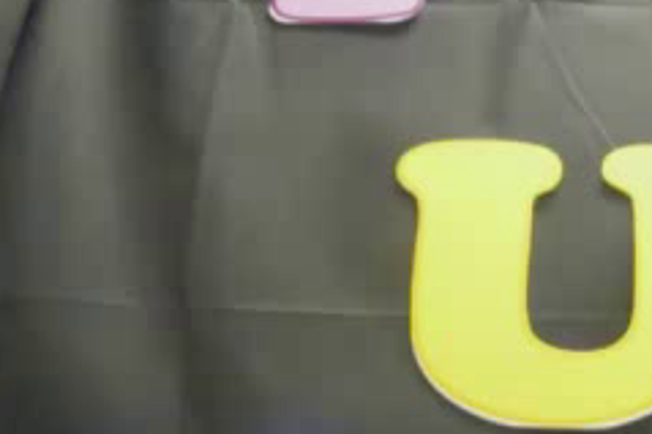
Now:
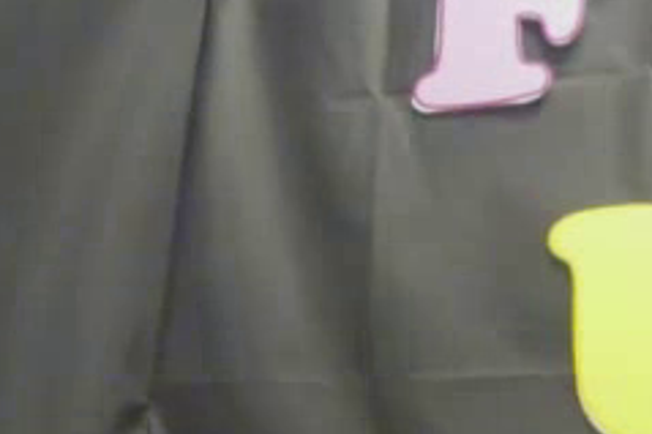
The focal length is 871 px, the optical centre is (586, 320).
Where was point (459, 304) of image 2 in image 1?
[290, 230]
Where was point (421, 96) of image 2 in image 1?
[280, 5]
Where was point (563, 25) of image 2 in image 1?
out of view
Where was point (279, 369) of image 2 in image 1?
[82, 289]
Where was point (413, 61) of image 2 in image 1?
out of view
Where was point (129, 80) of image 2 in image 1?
out of view
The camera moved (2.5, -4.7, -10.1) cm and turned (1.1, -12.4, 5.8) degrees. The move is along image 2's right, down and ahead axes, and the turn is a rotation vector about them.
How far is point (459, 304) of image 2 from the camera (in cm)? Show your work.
Match in image 1: (290, 230)
Lens distortion: too large to triangulate
Depth ≈ 108.0 cm
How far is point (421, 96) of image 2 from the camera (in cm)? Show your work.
Match in image 1: (280, 5)
Lens distortion: too large to triangulate
Depth ≈ 119.3 cm
